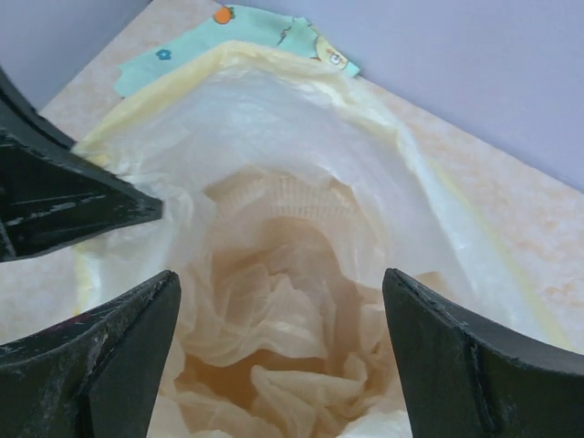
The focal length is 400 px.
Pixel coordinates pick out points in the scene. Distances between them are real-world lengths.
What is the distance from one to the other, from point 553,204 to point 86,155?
67.3 cm

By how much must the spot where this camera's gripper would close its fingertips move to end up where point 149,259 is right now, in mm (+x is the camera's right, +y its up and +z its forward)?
(-81, -3, 85)

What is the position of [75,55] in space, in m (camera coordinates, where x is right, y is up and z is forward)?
(-0.415, 0.313, 0.748)

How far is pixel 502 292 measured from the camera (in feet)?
0.58

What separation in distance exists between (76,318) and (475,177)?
0.66 metres

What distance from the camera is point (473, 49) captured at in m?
0.55

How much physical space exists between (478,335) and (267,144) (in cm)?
21.9

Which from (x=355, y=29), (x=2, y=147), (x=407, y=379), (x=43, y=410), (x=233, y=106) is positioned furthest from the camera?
(x=355, y=29)

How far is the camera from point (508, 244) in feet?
1.98

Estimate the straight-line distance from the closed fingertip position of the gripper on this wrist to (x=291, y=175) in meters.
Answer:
0.17

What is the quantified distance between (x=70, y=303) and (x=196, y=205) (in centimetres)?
42.4

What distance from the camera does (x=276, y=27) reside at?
72.6 centimetres

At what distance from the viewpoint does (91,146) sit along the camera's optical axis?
0.676 feet

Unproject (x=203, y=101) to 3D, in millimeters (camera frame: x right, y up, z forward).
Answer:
(-53, 70, 237)

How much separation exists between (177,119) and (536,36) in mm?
476

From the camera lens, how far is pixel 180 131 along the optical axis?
23.8 cm

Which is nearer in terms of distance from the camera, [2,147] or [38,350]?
[38,350]

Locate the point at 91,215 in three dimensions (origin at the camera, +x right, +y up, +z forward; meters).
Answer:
(-0.109, 0.002, 0.213)

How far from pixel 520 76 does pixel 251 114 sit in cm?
45.8

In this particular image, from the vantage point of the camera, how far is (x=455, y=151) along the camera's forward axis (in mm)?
658

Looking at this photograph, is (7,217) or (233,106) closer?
(7,217)

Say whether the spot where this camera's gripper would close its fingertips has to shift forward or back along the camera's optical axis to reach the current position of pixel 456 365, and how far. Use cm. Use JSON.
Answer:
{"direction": "back", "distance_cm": 6.3}

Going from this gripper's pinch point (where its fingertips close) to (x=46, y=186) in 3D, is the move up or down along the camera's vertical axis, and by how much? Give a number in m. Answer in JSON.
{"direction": "up", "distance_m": 0.037}

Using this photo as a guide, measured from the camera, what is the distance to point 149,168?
22.8 cm

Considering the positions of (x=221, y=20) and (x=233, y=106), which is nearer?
(x=233, y=106)

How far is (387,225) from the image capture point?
284 millimetres

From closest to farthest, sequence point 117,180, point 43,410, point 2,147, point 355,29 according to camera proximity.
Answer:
point 43,410 < point 2,147 < point 117,180 < point 355,29
